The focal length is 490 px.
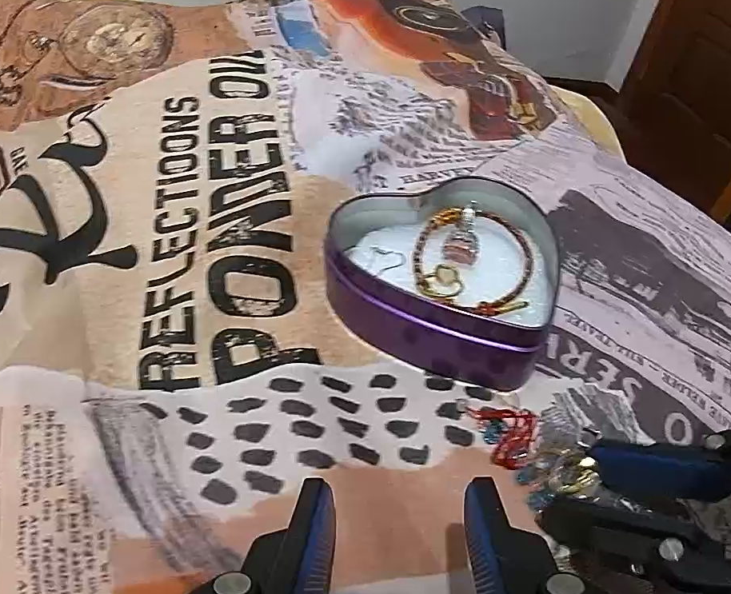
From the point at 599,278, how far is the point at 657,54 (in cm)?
206.1

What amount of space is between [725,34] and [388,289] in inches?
79.68

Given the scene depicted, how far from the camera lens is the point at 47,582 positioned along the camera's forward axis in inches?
3.50

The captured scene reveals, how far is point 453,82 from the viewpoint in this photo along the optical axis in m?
0.44

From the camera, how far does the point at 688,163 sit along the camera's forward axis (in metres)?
1.65

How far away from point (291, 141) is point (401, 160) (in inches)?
2.69

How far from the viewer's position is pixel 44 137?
335 mm

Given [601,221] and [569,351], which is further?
[601,221]

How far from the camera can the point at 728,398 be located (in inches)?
7.09

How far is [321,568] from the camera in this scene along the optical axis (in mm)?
94

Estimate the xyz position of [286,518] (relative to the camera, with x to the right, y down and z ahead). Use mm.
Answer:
(-23, 61, 126)

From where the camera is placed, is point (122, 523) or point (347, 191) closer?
point (122, 523)

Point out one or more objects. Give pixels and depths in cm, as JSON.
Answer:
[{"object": "purple heart-shaped tin", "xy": [438, 325], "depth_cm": 17.6}, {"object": "bedspread", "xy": [208, 269], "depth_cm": 19.8}]

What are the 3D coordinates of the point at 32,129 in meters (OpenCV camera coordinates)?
(-0.288, -0.156, 0.338)

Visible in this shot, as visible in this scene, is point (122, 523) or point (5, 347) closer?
point (122, 523)

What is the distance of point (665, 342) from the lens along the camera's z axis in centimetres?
20.5

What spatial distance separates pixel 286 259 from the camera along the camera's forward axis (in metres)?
0.22

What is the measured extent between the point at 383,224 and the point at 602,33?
83.37 inches
